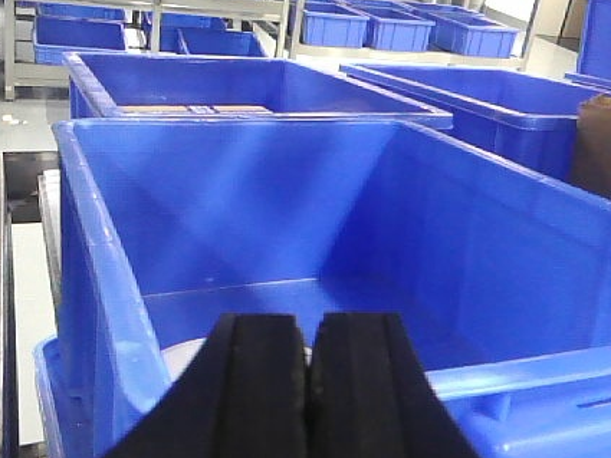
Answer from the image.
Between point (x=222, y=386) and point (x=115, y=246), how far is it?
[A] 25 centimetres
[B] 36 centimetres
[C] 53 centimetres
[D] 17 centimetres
[A] 25 centimetres

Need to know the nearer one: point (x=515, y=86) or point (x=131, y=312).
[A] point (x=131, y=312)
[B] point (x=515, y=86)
[A] point (x=131, y=312)

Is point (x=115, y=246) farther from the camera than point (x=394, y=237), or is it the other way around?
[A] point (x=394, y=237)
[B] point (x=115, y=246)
[A] point (x=394, y=237)

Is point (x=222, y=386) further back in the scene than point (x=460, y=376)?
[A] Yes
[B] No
[B] No

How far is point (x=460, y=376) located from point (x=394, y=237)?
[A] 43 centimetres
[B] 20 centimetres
[A] 43 centimetres

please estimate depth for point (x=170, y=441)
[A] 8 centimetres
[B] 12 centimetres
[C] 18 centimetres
[A] 8 centimetres

